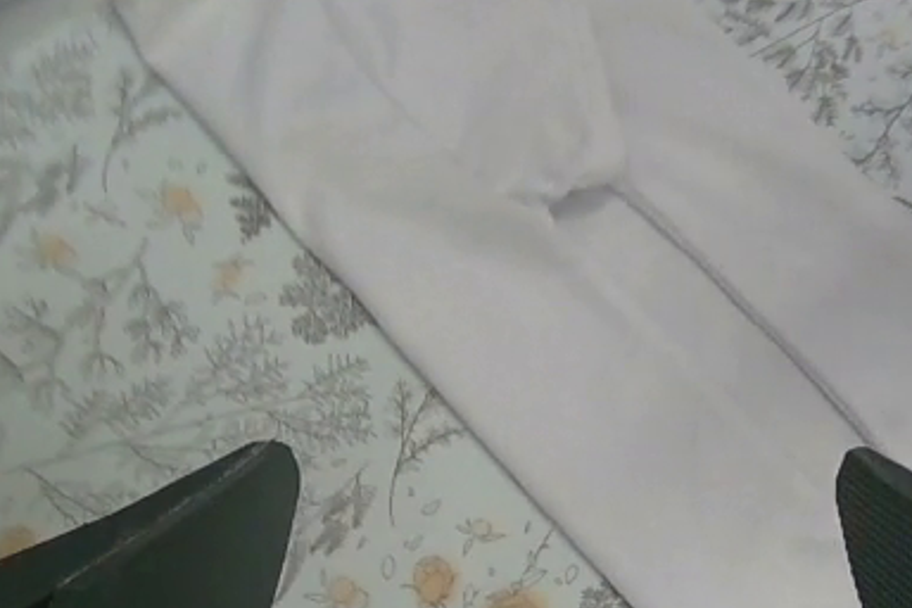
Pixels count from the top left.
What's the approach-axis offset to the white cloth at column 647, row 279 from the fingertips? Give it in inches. 9.0 inches.
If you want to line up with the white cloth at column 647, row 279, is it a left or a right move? Right.
